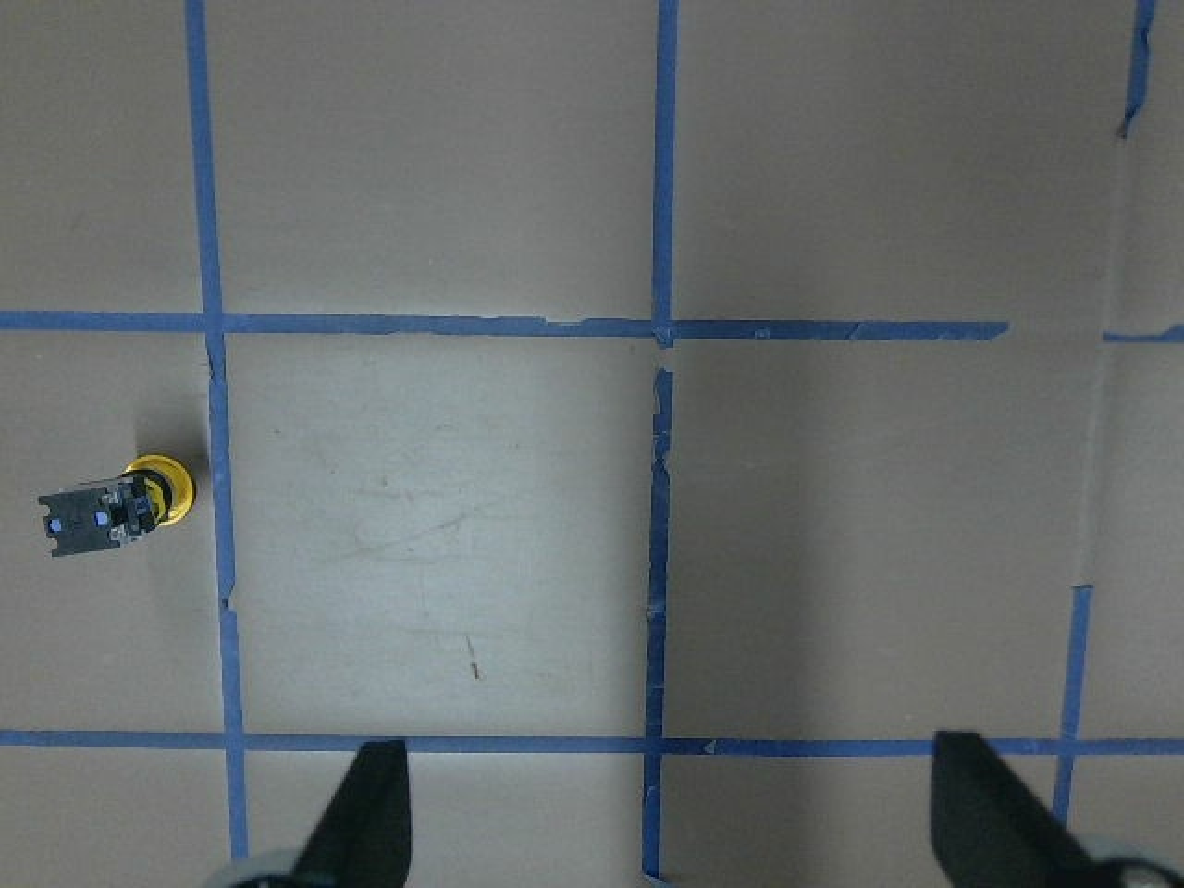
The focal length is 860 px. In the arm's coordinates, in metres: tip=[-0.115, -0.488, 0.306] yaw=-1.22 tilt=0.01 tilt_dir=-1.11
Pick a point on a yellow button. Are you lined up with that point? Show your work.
Yellow button: at (115, 515)
Spot straight below the gripper: (615, 488)
Offset right in the image ≈ -0.234 m
Offset up in the image ≈ 0.006 m, after correcting for the viewing angle (in raw pixels, the point is below the landing spot)
Image right, in the arm's axes = (cos(yaw), sin(yaw)) = (cos(-1.22), sin(-1.22)) = (0.344, -0.939)
Image up, in the arm's axes = (-sin(yaw), cos(yaw)) = (0.939, 0.344)
Move = offset right · image right + offset up · image up = -0.234 · (0.344, -0.939) + 0.006 · (0.939, 0.344) = (-0.075, 0.222) m
New position = tip + move = (-0.115, -0.488) + (-0.075, 0.222) = (-0.190, -0.266) m
Distance to move = √((-0.075)² + 0.222²) = 0.234 m
Lined up (within 0.02 m)? 0.234 ≥ 0.02, so no
